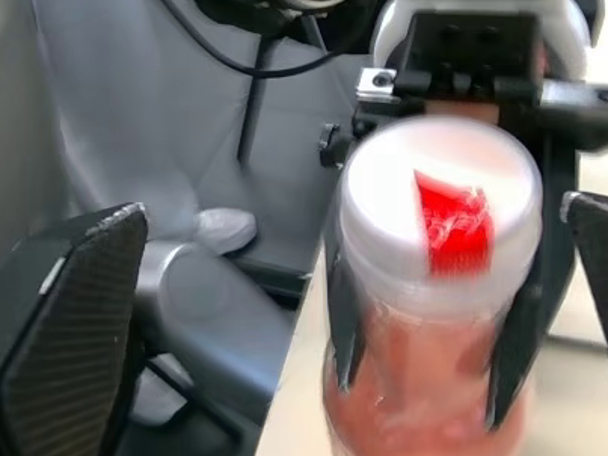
Give the depth of pixel <397, 426> relative to the camera. Measure in inches.
about 5.7 in
Give the depth of pixel <68, 258> relative to the camera. Measure in inches.
about 2.9 in
Give the depth of pixel <382, 271> relative to the camera. Measure in inches.
about 4.1 in
Give the depth of pixel <380, 320> relative to the camera. Measure in inches.
about 4.6 in
Give the depth of pixel <231, 271> relative to the camera. Measure in inches.
about 20.2 in
Give the depth of pixel <430, 342> relative to the camera. Measure in inches.
about 4.5 in
How far do you reckon pixel <397, 426> is from pixel <231, 271>? Measure in inches.
about 14.9 in
